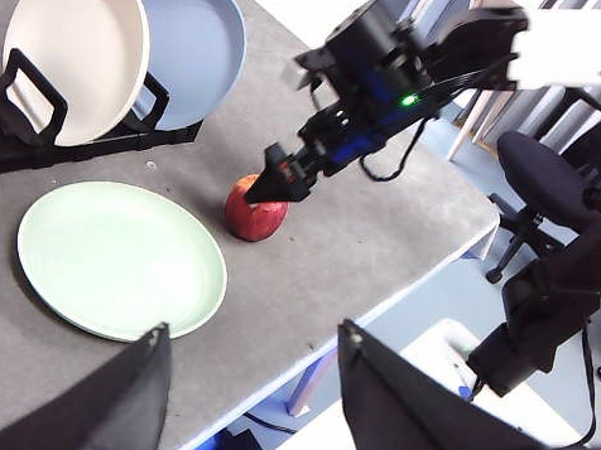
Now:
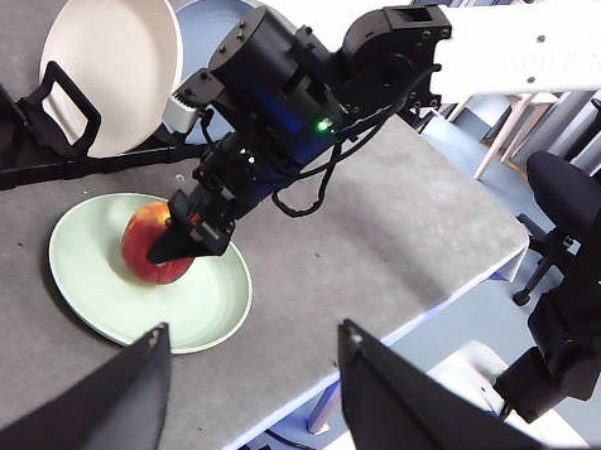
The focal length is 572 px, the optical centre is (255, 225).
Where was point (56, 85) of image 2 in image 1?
[20, 72]
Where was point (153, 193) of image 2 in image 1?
[123, 181]
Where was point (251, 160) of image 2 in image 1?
moved
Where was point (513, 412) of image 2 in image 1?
[485, 387]
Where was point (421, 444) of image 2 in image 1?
on the gripper
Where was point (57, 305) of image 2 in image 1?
[28, 297]
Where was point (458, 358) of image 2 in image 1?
[432, 336]
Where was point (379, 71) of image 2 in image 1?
moved
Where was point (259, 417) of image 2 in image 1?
[237, 401]
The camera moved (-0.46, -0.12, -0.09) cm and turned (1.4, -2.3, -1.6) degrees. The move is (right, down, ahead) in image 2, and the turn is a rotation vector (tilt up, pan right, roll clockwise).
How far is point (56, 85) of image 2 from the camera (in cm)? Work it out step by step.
Match in image 1: (20, 72)
Lens distortion: small
Without the rotation = (20, 72) rotated by (-1.4, 2.3, 1.6) degrees = (52, 83)
Parallax in x = 52 - 56 = -4 px, too small to triangulate
Depth by eye ≈ 67.2 cm
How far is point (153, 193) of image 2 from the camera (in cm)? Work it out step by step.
Match in image 1: (123, 181)
Lens distortion: small
Without the rotation = (123, 181) rotated by (-1.4, 2.3, 1.6) degrees = (148, 192)
Parallax in x = 148 - 153 = -5 px, too small to triangulate
Depth by eye ≈ 66.3 cm
